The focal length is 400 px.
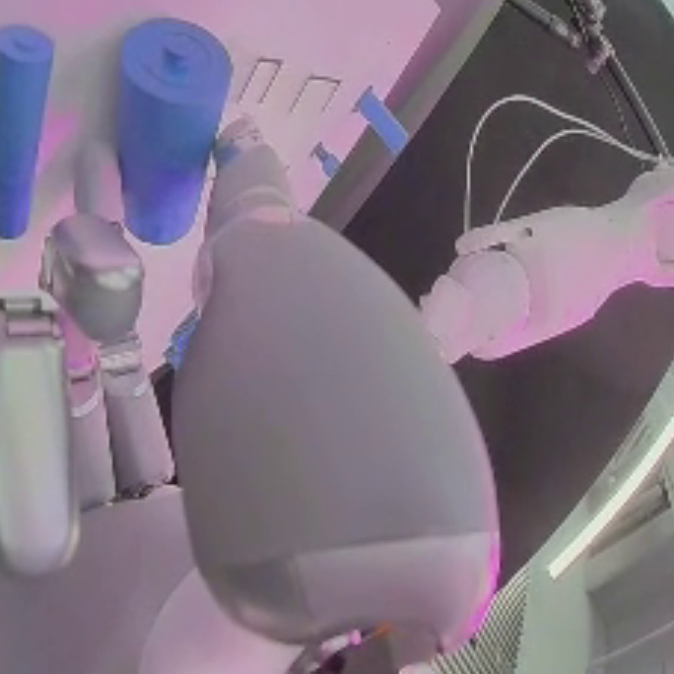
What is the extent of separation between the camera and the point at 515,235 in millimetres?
418

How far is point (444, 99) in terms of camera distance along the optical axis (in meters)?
0.718

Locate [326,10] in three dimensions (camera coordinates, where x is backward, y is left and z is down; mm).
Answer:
(-170, -4, -125)

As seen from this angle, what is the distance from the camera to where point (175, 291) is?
0.883 ft

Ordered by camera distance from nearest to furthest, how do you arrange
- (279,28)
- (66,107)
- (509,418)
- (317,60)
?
(66,107) < (279,28) < (317,60) < (509,418)

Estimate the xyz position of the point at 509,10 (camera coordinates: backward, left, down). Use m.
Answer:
(-0.644, -0.366, -0.453)

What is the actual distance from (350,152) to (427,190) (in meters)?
0.397

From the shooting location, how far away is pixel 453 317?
39.8 centimetres

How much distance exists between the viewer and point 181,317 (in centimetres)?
33.1

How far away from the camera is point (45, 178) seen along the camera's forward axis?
0.320ft

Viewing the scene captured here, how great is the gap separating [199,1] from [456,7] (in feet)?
1.231

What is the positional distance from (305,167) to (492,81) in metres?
0.582

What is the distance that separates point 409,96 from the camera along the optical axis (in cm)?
47.0

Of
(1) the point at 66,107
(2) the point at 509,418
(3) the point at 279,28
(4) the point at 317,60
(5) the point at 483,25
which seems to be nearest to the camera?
(1) the point at 66,107

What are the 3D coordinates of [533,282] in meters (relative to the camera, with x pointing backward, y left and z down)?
(-0.400, -0.203, -0.037)

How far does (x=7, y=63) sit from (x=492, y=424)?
41.87 inches

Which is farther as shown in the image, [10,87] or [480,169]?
[480,169]

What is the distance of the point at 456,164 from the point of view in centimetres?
74.6

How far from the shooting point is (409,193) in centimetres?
78.3

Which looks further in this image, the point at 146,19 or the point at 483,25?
the point at 483,25

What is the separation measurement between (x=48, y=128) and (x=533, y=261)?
0.426 metres

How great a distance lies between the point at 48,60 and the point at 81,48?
0.98 inches

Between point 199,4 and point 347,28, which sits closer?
point 199,4
